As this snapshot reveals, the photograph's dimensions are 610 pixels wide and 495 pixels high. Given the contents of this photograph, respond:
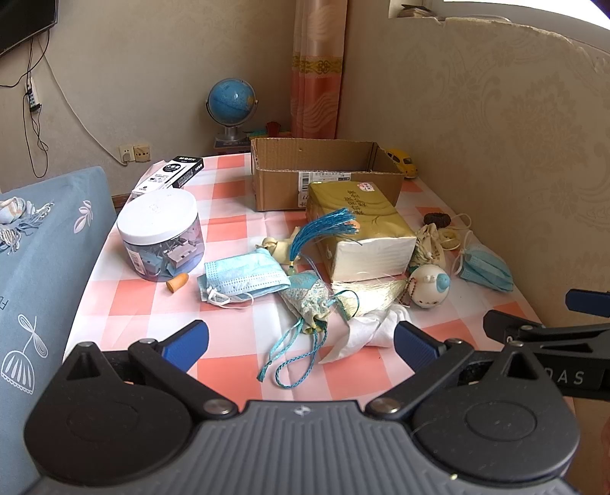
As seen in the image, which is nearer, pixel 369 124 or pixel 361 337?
pixel 361 337

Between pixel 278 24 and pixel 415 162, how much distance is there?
1.027m

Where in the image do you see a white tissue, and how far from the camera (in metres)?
(372, 329), 0.235 metres

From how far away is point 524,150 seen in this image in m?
0.298

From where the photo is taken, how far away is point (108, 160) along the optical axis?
1.209m

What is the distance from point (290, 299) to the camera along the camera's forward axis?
0.286 meters

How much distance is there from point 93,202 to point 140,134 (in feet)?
2.135

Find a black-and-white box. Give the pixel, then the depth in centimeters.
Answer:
[172,177], 47.0 centimeters

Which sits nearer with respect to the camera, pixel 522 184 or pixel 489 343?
pixel 489 343

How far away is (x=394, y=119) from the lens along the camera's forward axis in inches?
24.95

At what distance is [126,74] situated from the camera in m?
0.955

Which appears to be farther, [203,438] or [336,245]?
[336,245]

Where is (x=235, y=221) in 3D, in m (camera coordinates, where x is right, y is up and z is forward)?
(-0.097, 0.051, 0.407)

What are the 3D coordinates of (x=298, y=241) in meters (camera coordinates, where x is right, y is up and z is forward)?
(-0.004, 0.016, 0.316)

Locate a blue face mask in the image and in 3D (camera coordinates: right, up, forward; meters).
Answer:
(244, 278), at (-0.057, -0.022, 0.281)

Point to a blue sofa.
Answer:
(38, 266)

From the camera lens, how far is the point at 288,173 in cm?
38.3

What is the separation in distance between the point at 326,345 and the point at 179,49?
1.388 m

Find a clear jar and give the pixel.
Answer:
(160, 236)

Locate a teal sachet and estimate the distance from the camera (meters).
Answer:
(307, 301), 0.274 meters

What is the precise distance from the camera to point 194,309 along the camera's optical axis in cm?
28.5

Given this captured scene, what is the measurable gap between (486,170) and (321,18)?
75.8 centimetres

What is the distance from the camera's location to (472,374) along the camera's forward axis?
7.7 centimetres
